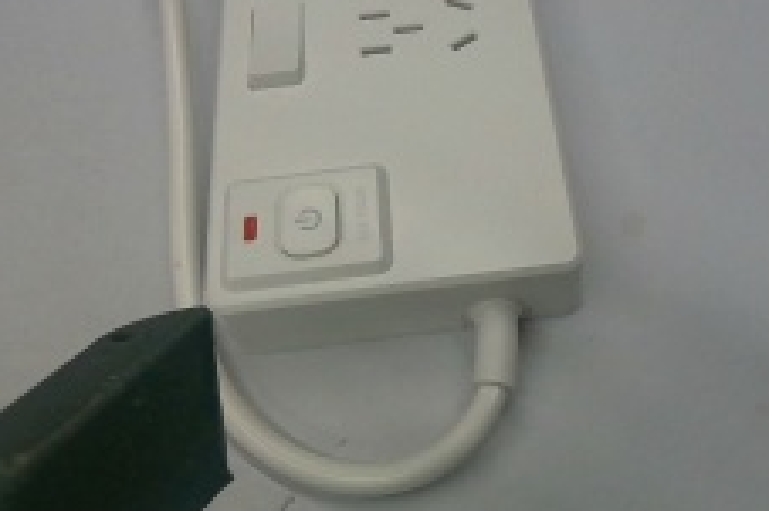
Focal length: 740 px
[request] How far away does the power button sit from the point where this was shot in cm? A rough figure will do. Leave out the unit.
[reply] 17
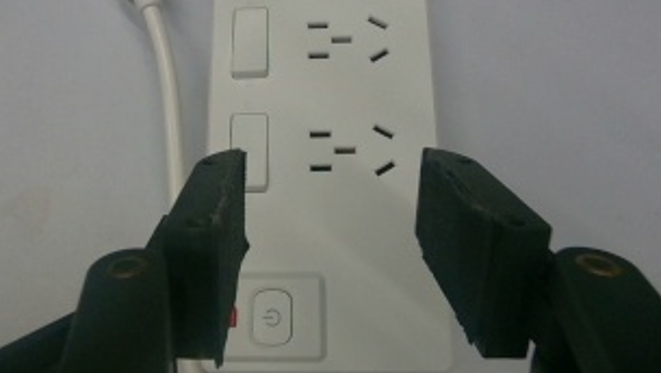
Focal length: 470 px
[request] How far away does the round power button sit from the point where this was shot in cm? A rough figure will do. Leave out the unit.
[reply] 16
